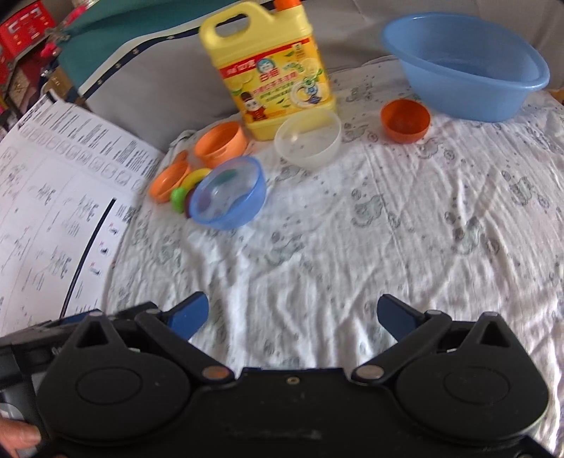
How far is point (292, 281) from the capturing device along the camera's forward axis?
0.259 meters

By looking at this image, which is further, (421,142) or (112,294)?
(112,294)

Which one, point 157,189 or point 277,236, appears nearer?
point 277,236

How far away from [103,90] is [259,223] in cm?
61.4

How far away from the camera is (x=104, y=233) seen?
1.447 feet

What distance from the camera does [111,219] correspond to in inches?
18.20

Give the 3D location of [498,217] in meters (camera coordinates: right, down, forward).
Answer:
(0.212, -0.016, 0.209)

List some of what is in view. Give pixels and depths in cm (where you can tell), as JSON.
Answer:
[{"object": "yellow detergent jug", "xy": [271, 70], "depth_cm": 31.0}, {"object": "printed paper sheet", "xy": [53, 197]}, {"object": "orange plate", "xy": [169, 181]}, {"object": "small orange bowl", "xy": [405, 119], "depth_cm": 30.6}, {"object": "clear white bowl", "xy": [308, 139]}, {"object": "clear blue bowl", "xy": [227, 192]}]

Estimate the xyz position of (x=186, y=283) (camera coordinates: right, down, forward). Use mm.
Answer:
(-133, 64, 308)

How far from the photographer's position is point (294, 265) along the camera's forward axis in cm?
26.8

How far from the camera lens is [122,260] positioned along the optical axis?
1.300ft

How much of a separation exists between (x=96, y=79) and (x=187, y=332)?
29.39 inches

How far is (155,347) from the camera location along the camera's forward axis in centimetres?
6.7

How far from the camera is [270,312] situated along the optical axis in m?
0.247

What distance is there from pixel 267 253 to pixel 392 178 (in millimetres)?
168

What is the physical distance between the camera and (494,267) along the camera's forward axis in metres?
0.188

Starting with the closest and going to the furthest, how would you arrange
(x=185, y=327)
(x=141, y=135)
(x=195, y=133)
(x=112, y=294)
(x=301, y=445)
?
(x=301, y=445), (x=185, y=327), (x=112, y=294), (x=195, y=133), (x=141, y=135)

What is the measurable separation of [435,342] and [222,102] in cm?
58.7
